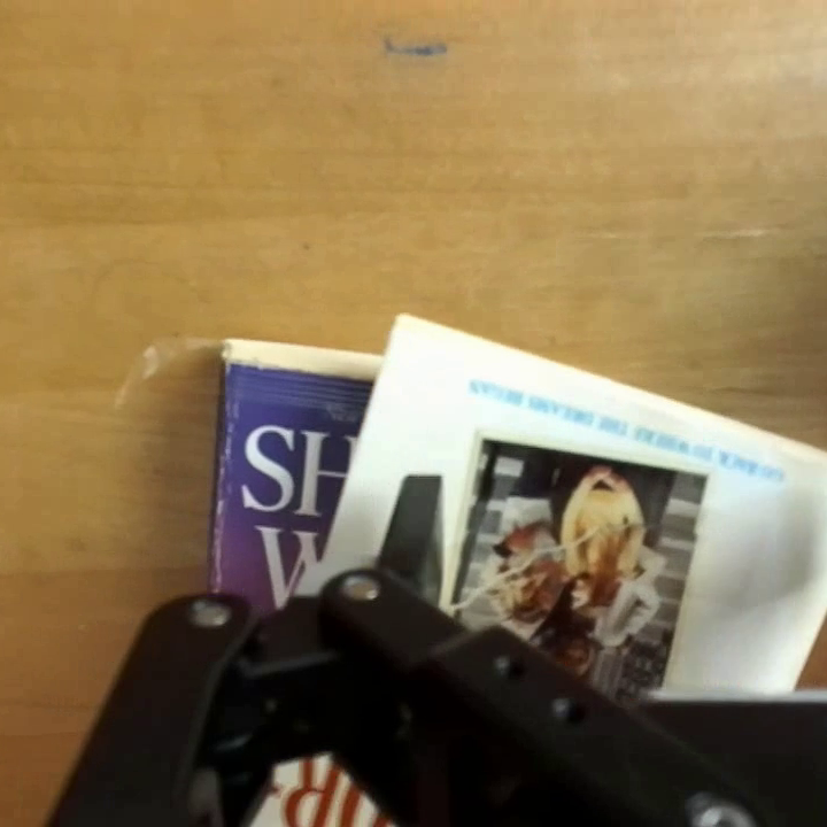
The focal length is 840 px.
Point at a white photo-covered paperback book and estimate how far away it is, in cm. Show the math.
Position in the image: (651, 526)
Edges: (356, 450), (826, 610)
Apparent size = √((826 - 356)² + (610 - 450)²) = 496 px
Physical size ≈ 10.2 cm
Depth = focal length × physical size / apparent size = 840 × 10.2 / 496 = 17.3 cm
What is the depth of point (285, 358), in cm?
19.0
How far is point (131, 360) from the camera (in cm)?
21.3
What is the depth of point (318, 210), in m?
0.205
